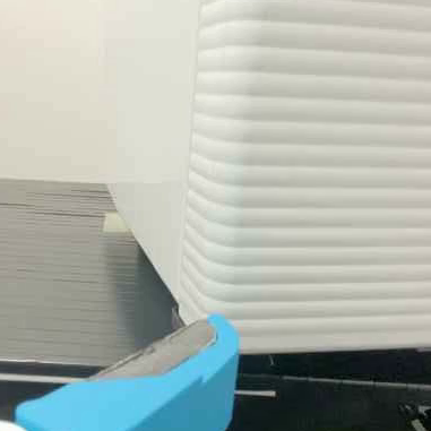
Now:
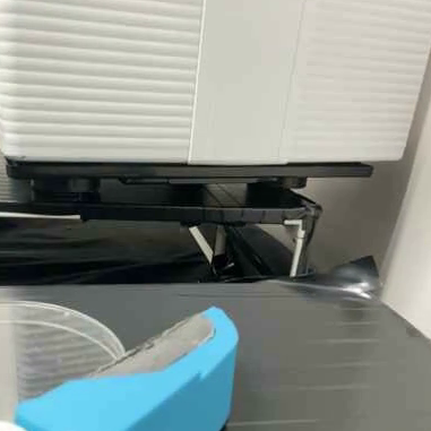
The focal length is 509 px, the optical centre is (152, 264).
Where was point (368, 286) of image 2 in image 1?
out of view
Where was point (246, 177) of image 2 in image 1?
out of view
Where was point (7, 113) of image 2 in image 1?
[214, 288]
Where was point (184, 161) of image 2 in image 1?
out of view
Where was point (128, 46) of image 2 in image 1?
[420, 184]
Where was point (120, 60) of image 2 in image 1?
[404, 205]
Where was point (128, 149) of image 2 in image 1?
[395, 336]
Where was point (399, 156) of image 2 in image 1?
out of view
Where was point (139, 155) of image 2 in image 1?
[412, 344]
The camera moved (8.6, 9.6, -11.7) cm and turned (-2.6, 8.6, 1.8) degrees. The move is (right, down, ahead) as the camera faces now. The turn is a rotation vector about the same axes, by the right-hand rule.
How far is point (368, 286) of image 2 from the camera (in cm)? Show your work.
Match in image 1: out of view, so can't triangulate
Depth by eye ≈ 25.2 cm
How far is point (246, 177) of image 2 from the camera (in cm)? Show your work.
Match in image 1: out of view, so can't triangulate
Depth by eye ≈ 39.8 cm
